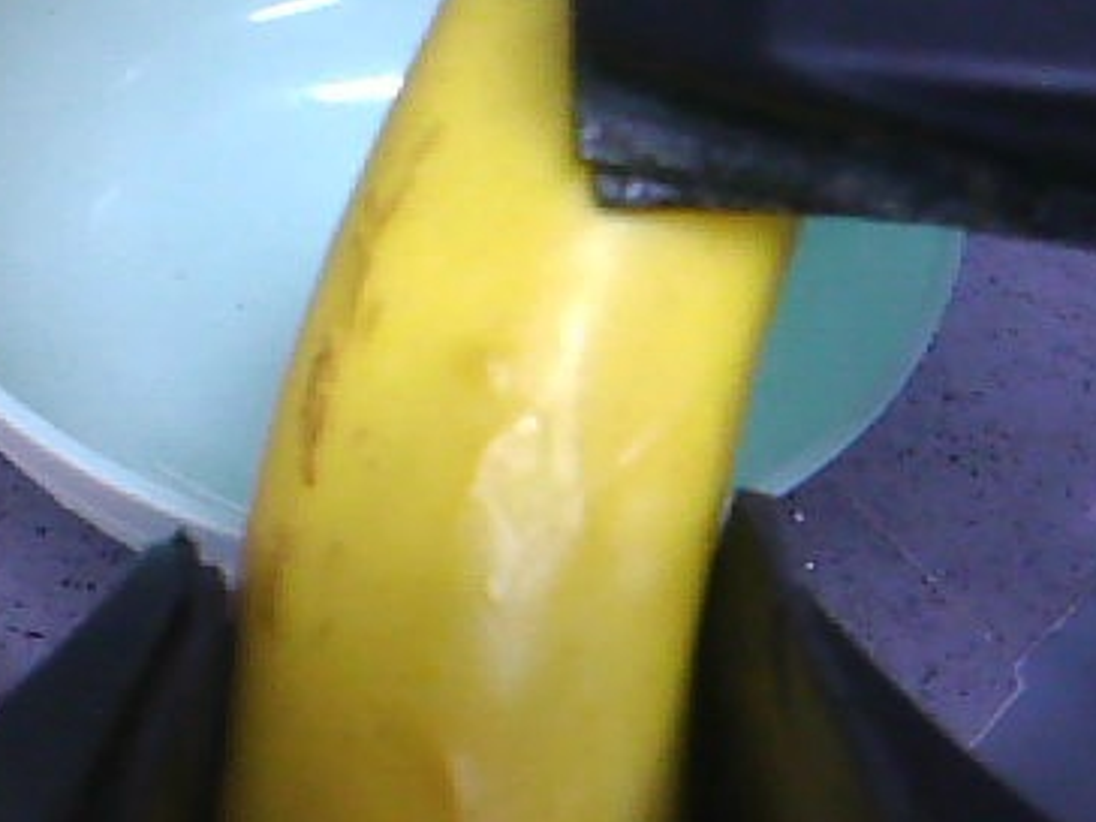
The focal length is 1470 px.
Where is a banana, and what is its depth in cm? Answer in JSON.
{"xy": [498, 462], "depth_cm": 10.5}
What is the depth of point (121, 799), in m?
0.091
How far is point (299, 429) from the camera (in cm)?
11.4
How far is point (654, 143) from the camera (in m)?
0.109
